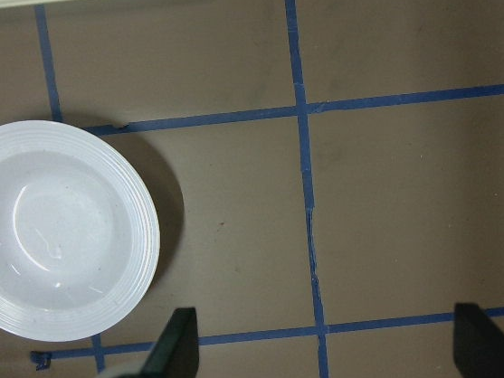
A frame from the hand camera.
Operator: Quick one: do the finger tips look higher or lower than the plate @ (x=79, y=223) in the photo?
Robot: The finger tips are lower in the photo.
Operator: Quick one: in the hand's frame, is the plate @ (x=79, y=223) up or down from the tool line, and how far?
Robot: The TCP, moving up or down in the gripper frame to center on the plate @ (x=79, y=223), needs to go 30 millimeters down.
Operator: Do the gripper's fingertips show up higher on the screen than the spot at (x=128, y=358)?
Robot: Yes.
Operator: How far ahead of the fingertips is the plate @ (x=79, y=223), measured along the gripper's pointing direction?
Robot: The plate @ (x=79, y=223): 271 millimeters.
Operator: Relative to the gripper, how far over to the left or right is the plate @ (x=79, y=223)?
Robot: 232 millimeters to the left to line up with the plate @ (x=79, y=223).
